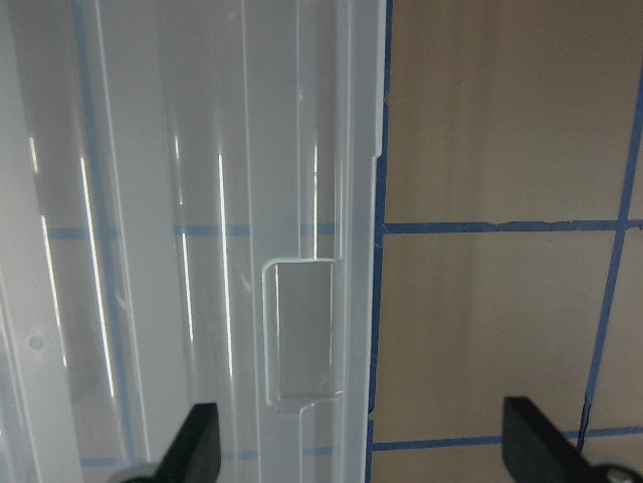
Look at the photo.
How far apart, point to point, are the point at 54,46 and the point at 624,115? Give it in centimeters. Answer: 48.4 cm
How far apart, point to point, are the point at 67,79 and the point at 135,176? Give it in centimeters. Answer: 8.8 cm
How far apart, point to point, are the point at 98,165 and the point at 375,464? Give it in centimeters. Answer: 40.2 cm
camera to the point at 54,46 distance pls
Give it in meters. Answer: 0.356 m
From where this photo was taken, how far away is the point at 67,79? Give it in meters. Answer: 0.363 m
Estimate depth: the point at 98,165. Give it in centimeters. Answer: 38.4 cm
